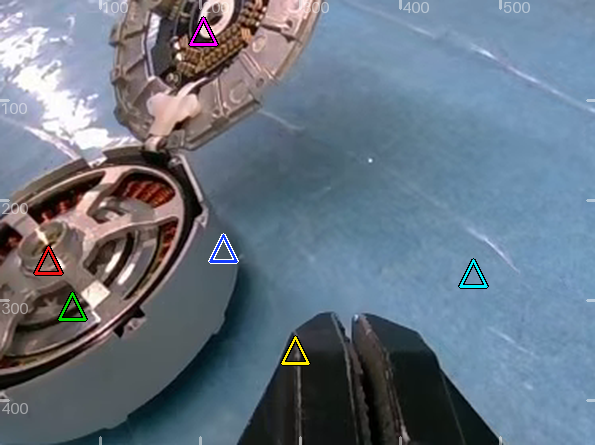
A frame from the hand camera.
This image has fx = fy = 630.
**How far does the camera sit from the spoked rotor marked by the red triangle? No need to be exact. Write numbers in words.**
seventeen centimetres

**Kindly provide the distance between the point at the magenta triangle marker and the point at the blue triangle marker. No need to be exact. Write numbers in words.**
eight centimetres

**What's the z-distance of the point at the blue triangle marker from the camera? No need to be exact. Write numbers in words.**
eighteen centimetres

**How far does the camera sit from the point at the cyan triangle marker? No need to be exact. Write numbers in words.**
seventeen centimetres

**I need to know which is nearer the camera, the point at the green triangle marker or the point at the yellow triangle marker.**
the point at the yellow triangle marker

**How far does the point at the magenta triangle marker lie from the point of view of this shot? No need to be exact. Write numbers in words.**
twenty-one centimetres

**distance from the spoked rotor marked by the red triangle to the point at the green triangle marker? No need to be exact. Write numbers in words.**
two centimetres

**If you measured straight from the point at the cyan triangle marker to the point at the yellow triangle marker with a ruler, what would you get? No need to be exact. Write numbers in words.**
ten centimetres

